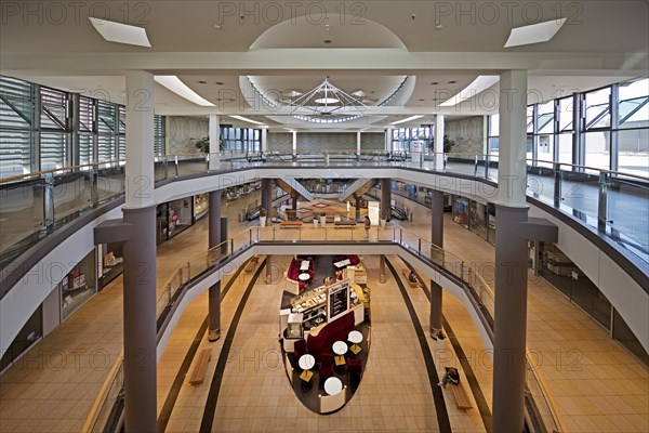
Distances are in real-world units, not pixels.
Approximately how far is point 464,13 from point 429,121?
17.1m

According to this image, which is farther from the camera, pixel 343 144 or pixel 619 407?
pixel 343 144

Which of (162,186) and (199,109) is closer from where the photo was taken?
(162,186)

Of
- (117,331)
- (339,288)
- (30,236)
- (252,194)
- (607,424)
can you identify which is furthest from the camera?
(252,194)

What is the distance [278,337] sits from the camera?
12164 millimetres

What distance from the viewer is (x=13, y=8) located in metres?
4.55

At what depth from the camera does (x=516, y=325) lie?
20.1 ft

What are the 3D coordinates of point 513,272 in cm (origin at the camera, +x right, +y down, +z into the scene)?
(281, 83, 600)

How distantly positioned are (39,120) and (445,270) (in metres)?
10.7

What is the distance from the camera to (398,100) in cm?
1393

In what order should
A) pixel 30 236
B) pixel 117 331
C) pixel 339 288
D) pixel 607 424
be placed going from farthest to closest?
pixel 339 288
pixel 117 331
pixel 607 424
pixel 30 236

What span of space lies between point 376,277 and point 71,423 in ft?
41.0

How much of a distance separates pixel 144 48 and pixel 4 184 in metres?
2.60

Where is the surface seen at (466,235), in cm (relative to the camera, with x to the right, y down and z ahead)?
(664, 88, 1883)

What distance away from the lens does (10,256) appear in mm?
3943

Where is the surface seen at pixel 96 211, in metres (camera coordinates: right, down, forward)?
(-3.30, -0.07, 5.84)

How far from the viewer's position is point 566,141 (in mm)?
12125

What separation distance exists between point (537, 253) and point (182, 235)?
15.0 m

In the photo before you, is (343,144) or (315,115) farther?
(343,144)

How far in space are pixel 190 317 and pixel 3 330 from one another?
9461 millimetres

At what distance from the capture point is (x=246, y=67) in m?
5.82

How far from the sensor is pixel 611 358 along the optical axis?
8617 millimetres

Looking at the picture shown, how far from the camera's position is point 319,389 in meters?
9.60
